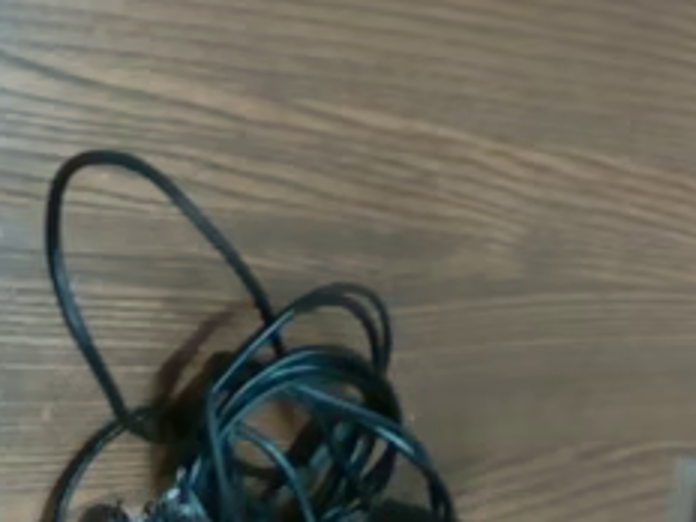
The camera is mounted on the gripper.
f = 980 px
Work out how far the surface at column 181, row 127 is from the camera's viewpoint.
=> 38.7 centimetres
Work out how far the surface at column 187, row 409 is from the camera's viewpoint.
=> 39.0 centimetres
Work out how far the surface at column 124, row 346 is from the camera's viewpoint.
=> 36.8 centimetres
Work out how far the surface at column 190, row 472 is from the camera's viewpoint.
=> 37.9 centimetres
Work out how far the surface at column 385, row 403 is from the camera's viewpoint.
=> 43.6 centimetres
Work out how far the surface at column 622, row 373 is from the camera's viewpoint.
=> 60.6 centimetres
